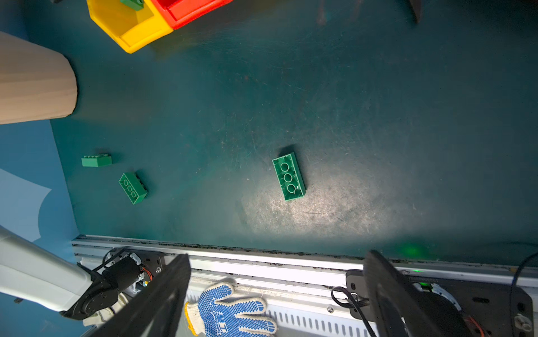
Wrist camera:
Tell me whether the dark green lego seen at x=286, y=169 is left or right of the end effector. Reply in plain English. With the gripper as reference, the dark green lego seen at x=286, y=169 sits to the right.
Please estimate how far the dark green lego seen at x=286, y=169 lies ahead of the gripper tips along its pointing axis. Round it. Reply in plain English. The remaining forward travel before the fingers are even with the dark green lego seen at x=286, y=169 is 19 centimeters.
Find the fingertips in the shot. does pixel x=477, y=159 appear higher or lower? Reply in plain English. In the shot, pixel x=477, y=159 appears higher than the fingertips.
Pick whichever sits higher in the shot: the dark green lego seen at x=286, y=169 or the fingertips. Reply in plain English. In the shot, the dark green lego seen at x=286, y=169 appears higher than the fingertips.
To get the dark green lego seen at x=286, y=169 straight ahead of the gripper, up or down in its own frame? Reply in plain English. To aim directly at the dark green lego seen at x=286, y=169, the end effector must shift, in its own frame, down.
